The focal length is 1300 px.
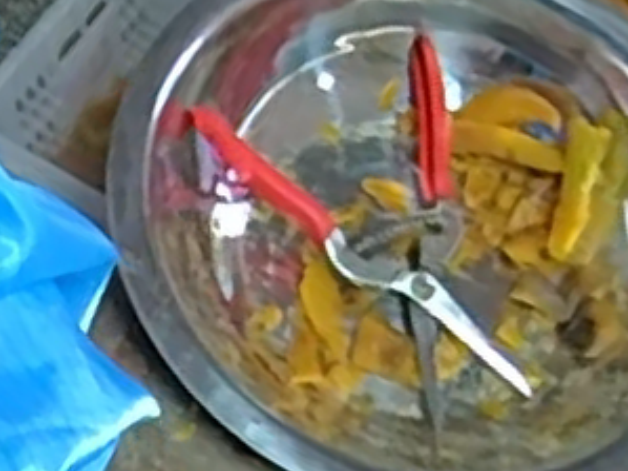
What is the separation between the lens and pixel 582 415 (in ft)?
1.883

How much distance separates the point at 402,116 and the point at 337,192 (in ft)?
0.185

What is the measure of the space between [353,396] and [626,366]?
12.4cm

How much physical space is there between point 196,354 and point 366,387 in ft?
0.353

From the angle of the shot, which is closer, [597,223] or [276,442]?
[276,442]

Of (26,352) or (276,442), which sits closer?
(26,352)

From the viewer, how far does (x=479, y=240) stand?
63.3 centimetres

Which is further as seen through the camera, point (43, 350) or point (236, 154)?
point (236, 154)

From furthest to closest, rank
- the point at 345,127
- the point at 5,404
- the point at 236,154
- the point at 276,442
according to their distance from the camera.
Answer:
the point at 345,127, the point at 236,154, the point at 276,442, the point at 5,404

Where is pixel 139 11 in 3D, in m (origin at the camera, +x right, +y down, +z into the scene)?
(-0.180, -0.230, 1.328)

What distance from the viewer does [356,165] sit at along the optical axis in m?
0.644

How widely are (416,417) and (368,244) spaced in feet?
0.262

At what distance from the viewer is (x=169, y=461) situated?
0.565 meters

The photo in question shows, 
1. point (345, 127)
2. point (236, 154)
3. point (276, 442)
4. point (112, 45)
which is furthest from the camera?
point (112, 45)

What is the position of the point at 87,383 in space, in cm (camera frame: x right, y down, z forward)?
(-6.1, 4.0, 34.7)

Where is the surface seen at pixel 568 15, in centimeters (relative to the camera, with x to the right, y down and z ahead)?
(12.2, -10.5, 62.6)

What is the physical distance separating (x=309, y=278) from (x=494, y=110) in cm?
12.9

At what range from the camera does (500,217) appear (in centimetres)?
63.5

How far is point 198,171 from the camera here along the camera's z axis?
0.597 m

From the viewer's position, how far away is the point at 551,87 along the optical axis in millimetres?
630

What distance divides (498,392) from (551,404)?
0.95 inches

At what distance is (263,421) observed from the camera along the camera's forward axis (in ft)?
1.638

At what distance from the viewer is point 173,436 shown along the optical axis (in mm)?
568
